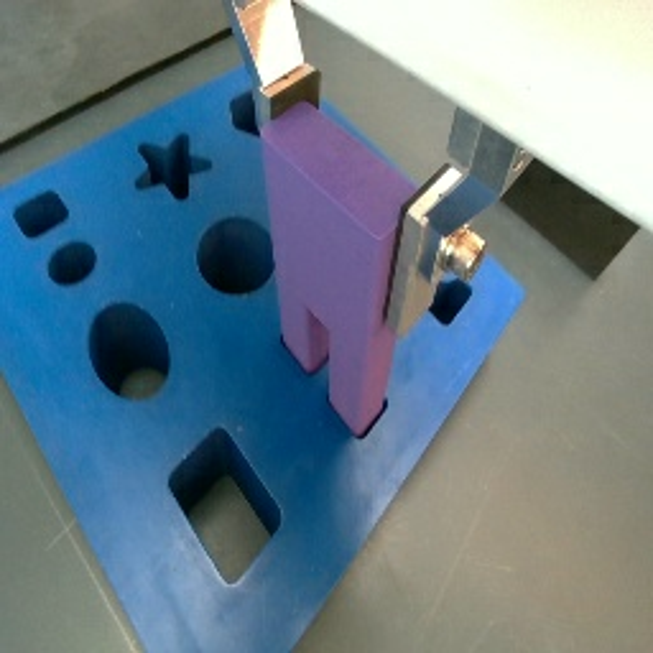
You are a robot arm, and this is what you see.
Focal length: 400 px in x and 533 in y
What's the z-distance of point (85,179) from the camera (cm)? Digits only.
22.4
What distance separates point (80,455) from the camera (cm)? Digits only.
16.0
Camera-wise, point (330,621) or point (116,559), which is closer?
point (116,559)
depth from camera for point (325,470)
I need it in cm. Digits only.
17.1
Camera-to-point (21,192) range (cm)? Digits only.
21.4
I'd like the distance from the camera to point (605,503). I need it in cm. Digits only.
23.6
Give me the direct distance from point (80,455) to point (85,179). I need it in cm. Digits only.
12.6
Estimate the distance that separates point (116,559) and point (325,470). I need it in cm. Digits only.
8.3
